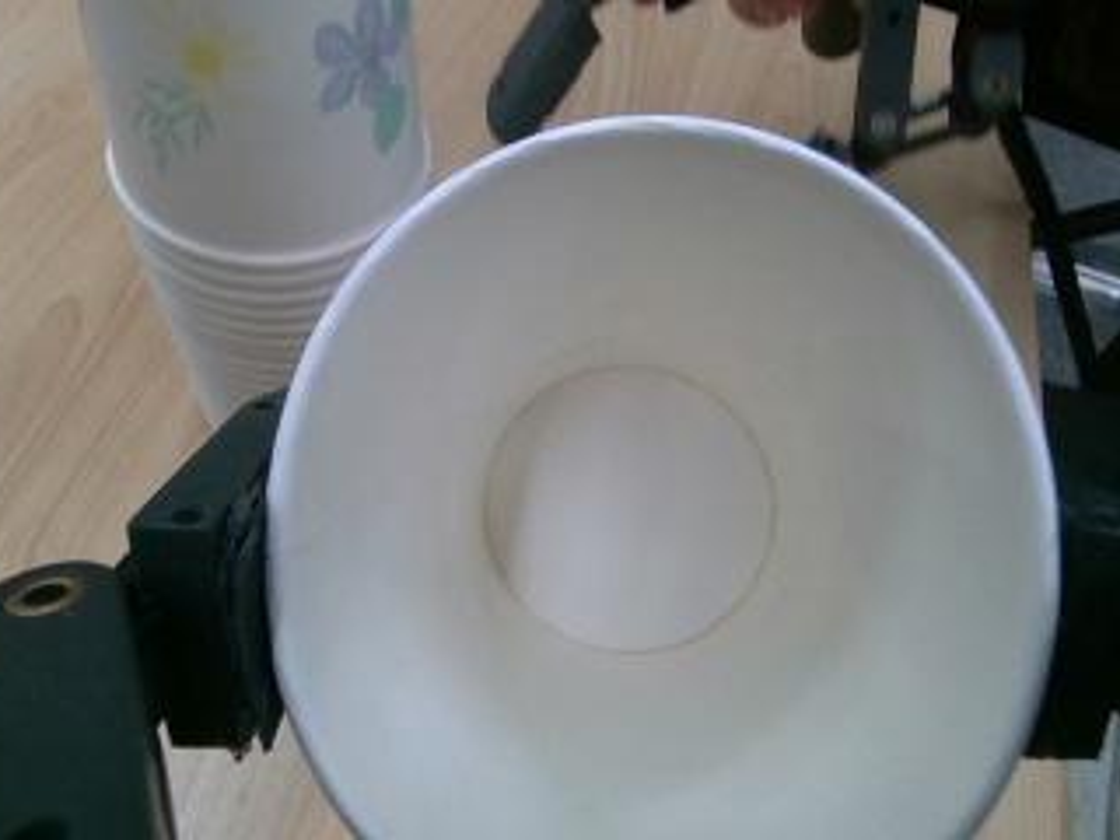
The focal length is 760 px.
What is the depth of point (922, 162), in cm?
36.9
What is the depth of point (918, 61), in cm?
41.5
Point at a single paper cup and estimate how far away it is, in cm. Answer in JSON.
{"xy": [666, 509], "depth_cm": 11.4}
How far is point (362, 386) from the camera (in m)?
0.080
